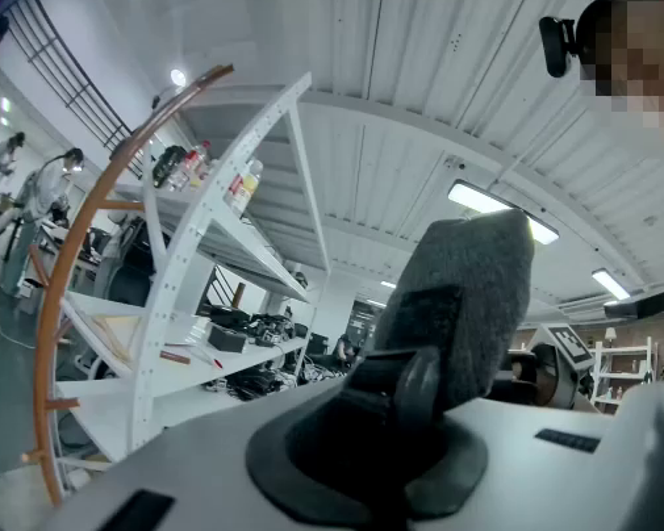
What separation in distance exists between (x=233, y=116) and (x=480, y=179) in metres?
1.929

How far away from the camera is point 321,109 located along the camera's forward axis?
4.368ft

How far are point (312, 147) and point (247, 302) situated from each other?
402.3 centimetres

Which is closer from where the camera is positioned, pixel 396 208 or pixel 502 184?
pixel 502 184

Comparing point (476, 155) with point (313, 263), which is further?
point (313, 263)

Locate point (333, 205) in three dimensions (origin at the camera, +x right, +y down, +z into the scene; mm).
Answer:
(10, -859, 2810)

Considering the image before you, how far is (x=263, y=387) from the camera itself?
3.875 ft

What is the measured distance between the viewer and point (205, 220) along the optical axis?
414 millimetres

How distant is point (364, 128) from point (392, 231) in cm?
167.3

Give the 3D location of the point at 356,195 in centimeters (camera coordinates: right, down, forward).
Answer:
(30.2, -89.3, 243.6)

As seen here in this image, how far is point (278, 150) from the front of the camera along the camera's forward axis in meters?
0.790

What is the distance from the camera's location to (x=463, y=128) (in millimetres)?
1158

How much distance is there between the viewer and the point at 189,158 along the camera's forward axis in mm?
535

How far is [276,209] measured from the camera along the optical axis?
129.3cm

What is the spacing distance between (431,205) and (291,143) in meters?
1.927

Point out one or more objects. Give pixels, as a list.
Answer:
- grey fabric (470, 293)

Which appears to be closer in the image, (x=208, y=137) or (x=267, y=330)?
(x=208, y=137)

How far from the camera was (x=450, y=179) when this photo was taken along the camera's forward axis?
1.648 m
